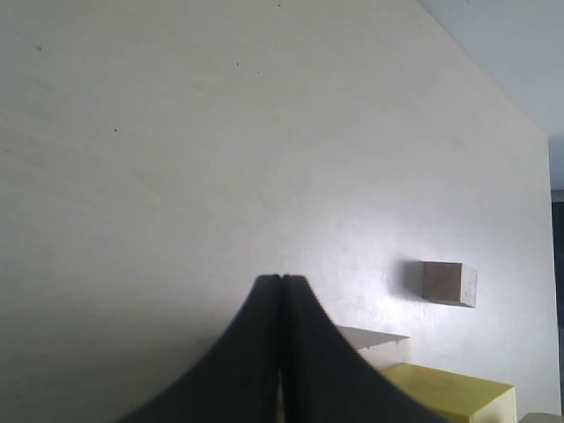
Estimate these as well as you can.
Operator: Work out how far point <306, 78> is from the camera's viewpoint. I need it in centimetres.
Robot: 34.2 centimetres
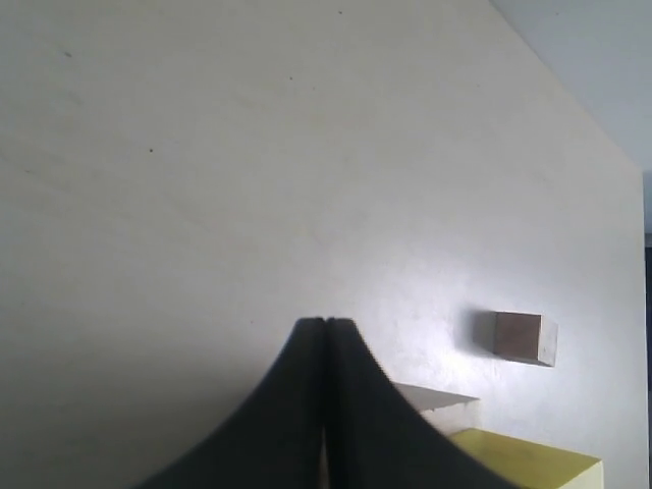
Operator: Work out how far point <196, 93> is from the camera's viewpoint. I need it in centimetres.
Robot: 24.3 centimetres
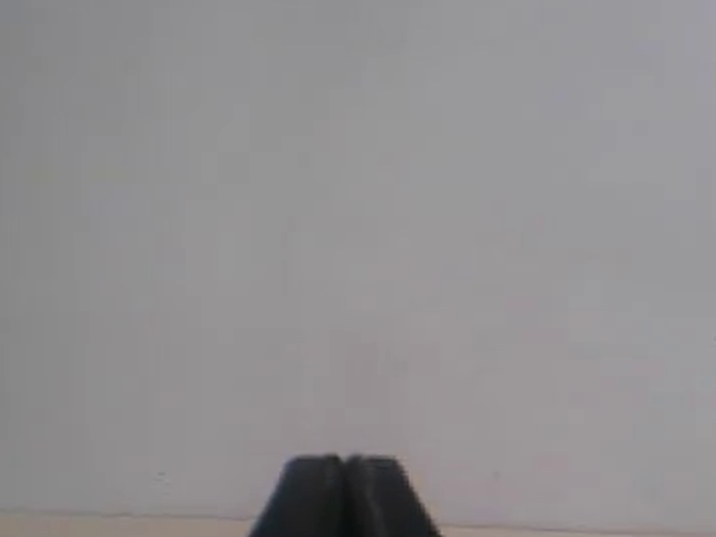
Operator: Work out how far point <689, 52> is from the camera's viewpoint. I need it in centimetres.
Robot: 68.7 centimetres
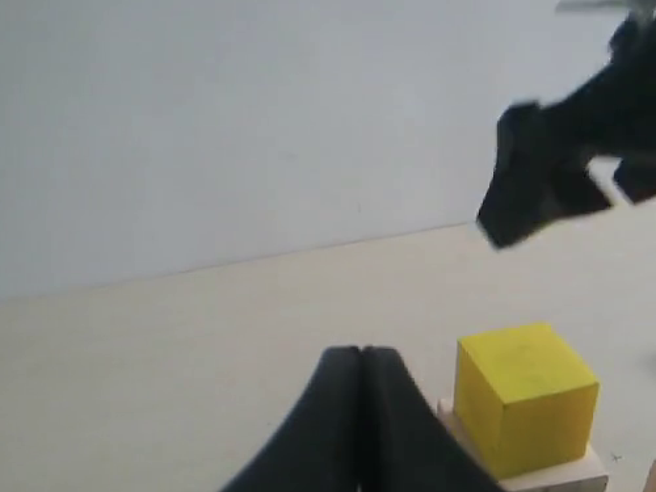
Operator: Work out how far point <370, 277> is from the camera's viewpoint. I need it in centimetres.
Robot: 71.7 centimetres
